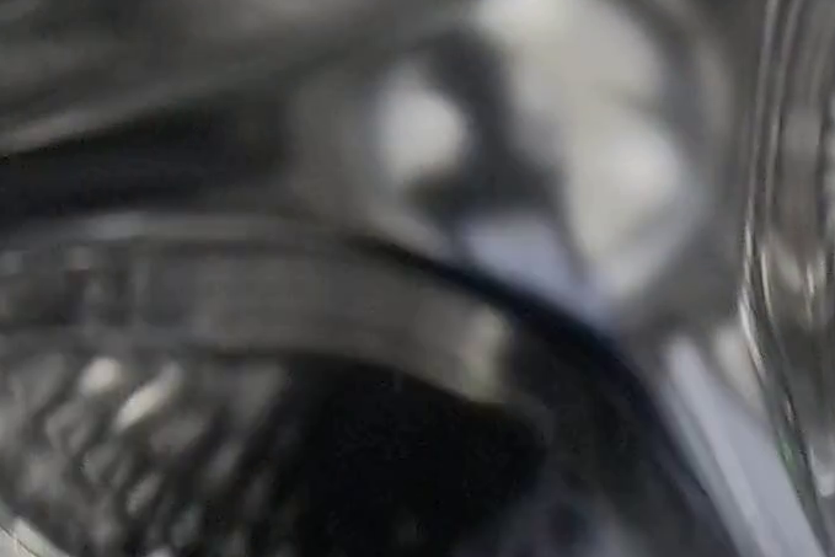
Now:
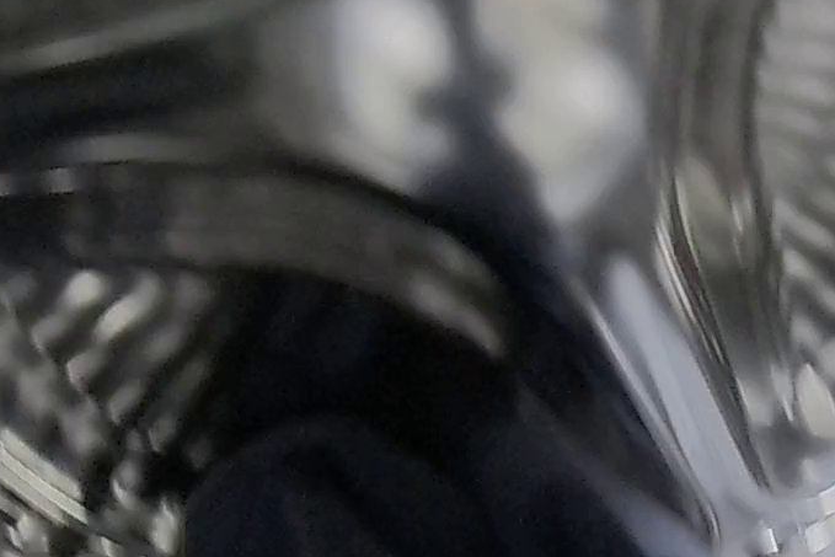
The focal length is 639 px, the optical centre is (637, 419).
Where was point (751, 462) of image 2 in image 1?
[821, 535]
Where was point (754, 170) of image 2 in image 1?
[826, 236]
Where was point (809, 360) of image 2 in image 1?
out of view
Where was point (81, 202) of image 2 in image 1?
[99, 280]
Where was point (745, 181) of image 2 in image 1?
[819, 247]
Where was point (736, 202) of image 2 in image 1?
[810, 269]
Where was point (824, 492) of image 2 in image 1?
out of view
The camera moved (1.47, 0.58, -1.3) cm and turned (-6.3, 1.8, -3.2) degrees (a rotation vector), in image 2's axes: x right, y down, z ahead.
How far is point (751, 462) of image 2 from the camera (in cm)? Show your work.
In image 1: (821, 535)
Lens distortion: small
With the camera's turn undone = (821, 535) rotated by (6.3, -1.8, 3.2) degrees = (792, 472)
Parallax in x = 792 − 751 = 41 px
Pixels from centre = 792 − 637 = 155 px
Depth = (focal length × move right − pixels from centre × move ahead) / parallax = (639 × 1.47 − 155 × (-1.3)) / 41 = (939.33 − (-201.5)) / 41 = 1140.83 / 41 = 27.8 cm
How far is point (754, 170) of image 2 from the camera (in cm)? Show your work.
In image 1: (826, 236)
Lens distortion: too large to triangulate
Estimated depth ≈ 19.0 cm
